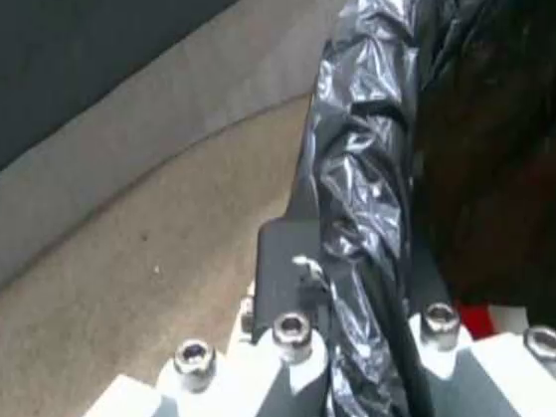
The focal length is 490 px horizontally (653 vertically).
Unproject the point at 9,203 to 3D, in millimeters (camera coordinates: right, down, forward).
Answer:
(-254, -3, 450)

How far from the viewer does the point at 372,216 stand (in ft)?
0.367

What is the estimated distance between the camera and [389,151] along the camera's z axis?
11.6cm

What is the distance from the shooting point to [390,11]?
127 millimetres

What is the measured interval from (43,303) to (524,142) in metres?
0.437

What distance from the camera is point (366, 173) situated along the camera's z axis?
115 millimetres

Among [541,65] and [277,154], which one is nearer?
[541,65]

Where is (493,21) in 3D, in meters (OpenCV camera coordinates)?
(0.073, -0.048, 0.163)

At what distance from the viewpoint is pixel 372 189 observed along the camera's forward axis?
114 millimetres

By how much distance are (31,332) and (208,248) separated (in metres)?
0.179

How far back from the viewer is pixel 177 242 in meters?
0.473

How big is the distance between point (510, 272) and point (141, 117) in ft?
1.181

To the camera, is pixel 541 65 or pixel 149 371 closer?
pixel 541 65

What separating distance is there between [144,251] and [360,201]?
39.4cm

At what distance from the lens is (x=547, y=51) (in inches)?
7.06

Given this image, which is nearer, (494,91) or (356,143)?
(356,143)

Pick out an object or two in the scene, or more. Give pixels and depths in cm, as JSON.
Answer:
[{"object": "black liner", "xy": [549, 85], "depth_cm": 18.9}]

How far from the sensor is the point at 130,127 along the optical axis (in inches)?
18.93
